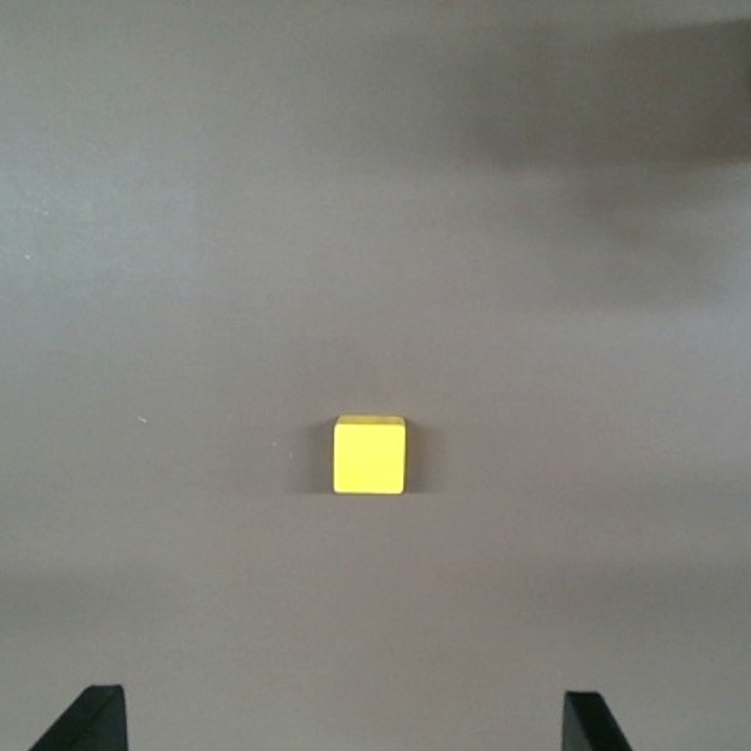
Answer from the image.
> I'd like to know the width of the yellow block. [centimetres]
5.1
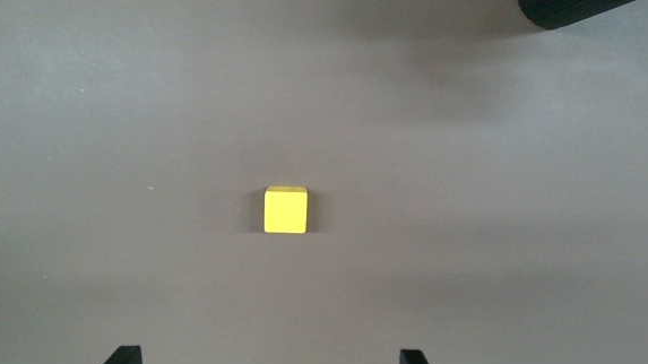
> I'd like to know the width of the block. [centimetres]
5.4
